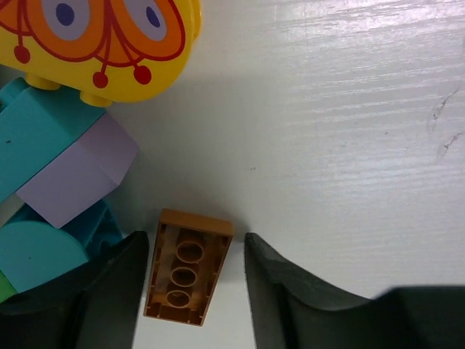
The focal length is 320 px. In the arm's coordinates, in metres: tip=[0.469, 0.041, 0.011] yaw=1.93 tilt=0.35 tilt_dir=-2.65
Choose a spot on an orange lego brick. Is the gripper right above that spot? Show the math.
Orange lego brick: at (192, 244)
Spot straight below the gripper: (193, 238)
Error right in the picture ≈ -0.001 m
Error up in the picture ≈ -0.002 m
Picture right, in the arm's axes = (cos(yaw), sin(yaw)) = (cos(1.93), sin(1.93)) = (-0.352, 0.936)
Picture up, in the arm's axes = (-sin(yaw), cos(yaw)) = (-0.936, -0.352)
Move = error right × picture right + error up × picture up = -0.001 × (-0.352, 0.936) + (-0.002) × (-0.936, -0.352) = (0.002, 0.000) m
Target = tip + move = (0.469, 0.041) + (0.002, 0.000) = (0.471, 0.041) m
Distance to move = √(0.002² + 0.000²) = 0.002 m
Lined up (within 0.02 m)? 0.002 < 0.02, so yes
